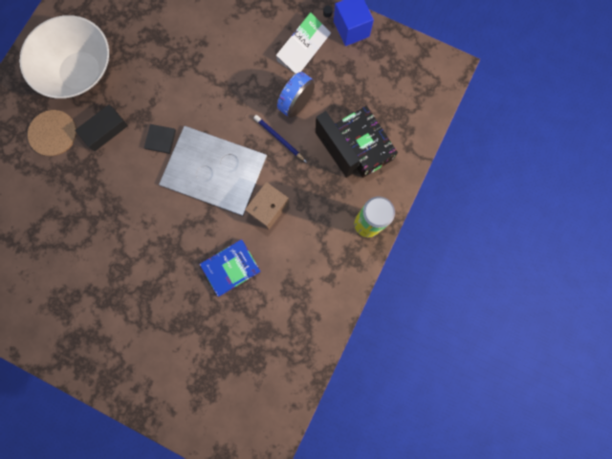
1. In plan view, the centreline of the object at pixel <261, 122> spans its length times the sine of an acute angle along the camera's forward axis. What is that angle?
roughly 43 deg
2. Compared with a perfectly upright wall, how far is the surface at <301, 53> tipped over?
roughly 68 deg
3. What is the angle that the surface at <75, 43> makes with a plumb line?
roughly 41 deg
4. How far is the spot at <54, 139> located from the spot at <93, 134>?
roughly 9.5 cm
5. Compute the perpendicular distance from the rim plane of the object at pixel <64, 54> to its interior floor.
roughly 5.2 cm
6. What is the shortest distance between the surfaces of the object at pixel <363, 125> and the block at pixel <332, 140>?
roughly 0.6 cm
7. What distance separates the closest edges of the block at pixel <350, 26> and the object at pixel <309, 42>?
roughly 1.6 cm
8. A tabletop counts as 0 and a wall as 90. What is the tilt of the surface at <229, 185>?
roughly 0 deg
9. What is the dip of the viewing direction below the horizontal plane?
roughly 82 deg
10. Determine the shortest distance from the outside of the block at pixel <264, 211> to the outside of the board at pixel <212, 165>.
roughly 0.8 cm
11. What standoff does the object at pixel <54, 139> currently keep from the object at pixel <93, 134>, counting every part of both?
roughly 1.2 cm
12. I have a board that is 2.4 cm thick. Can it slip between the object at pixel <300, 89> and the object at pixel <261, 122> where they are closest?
yes
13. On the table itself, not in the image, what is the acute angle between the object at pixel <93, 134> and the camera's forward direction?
roughly 50 deg
